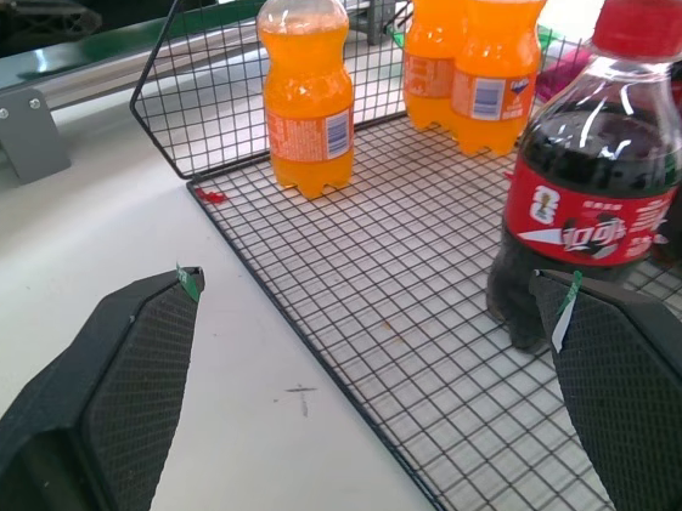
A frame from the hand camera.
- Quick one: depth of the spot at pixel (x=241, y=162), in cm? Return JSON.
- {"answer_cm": 40.1}
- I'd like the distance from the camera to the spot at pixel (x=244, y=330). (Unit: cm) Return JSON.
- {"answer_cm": 26.3}
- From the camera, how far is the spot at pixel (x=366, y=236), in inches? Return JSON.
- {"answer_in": 12.9}
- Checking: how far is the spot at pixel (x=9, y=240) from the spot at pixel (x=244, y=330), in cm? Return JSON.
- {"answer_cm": 19.8}
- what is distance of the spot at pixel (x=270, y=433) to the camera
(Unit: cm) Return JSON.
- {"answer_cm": 21.6}
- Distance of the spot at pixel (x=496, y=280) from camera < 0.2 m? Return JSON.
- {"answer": false}
